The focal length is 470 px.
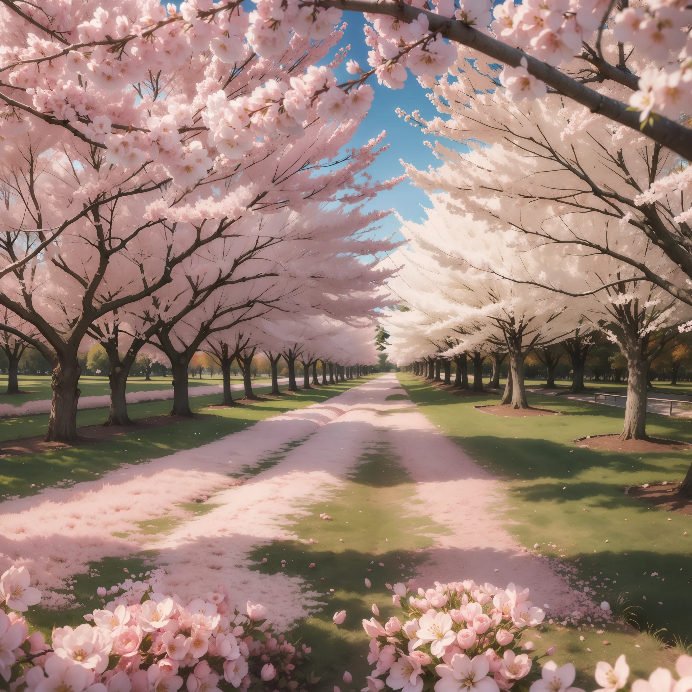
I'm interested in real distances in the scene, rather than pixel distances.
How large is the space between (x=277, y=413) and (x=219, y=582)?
19768mm

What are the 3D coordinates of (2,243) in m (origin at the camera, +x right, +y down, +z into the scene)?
(-11.12, -3.31, 15.35)

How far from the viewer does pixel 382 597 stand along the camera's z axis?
17.4ft

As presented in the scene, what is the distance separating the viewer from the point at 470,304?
74.0 feet

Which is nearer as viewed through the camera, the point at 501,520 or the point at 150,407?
the point at 501,520

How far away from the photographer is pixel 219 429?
1858 centimetres

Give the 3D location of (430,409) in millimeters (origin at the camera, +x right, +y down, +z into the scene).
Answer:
(4615, 3459, 25781)

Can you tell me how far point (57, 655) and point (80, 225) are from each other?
16.6m

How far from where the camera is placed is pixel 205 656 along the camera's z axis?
2.60m

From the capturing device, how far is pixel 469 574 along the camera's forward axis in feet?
19.2

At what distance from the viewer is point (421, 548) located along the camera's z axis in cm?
680

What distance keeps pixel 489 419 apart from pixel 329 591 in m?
16.2

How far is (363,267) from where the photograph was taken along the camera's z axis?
1686 centimetres

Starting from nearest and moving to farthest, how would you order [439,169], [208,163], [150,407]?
[208,163] → [439,169] → [150,407]

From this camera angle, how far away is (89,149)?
44.9 ft

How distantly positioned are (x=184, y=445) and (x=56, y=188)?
363 inches

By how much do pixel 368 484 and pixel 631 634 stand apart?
656 cm

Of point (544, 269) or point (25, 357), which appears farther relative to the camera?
point (25, 357)

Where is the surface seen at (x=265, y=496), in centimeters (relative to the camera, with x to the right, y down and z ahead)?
(-158, 295, 929)

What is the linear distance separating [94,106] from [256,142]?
638cm

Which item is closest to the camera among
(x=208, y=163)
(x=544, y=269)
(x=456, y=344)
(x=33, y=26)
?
(x=208, y=163)

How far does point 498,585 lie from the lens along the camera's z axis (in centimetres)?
552

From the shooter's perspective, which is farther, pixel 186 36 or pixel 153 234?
pixel 153 234
